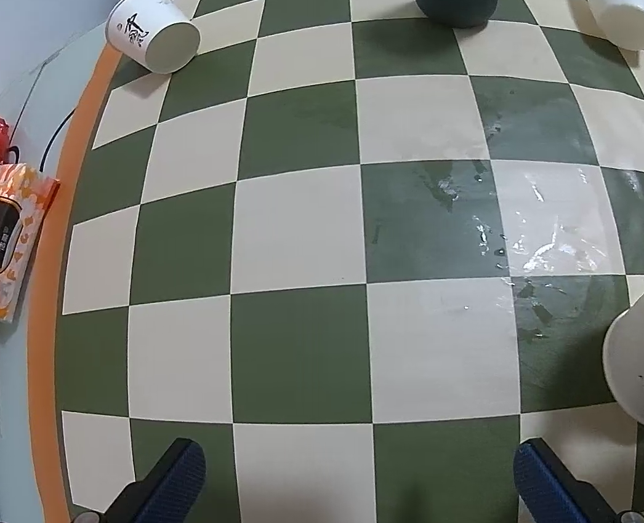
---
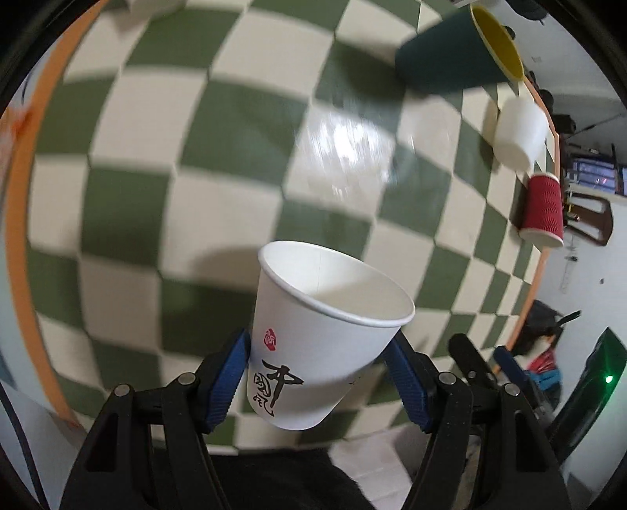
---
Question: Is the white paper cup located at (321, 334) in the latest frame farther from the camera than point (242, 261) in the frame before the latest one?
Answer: no

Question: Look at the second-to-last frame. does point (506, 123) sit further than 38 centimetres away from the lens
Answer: no

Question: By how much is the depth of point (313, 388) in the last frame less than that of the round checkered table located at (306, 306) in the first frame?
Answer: 12.0 centimetres

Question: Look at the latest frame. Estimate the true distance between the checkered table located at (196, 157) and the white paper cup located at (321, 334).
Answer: 11.3 centimetres

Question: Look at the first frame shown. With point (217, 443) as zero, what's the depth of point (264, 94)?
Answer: 6.7 centimetres

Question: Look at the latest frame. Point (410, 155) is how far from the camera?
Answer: 15.4 centimetres

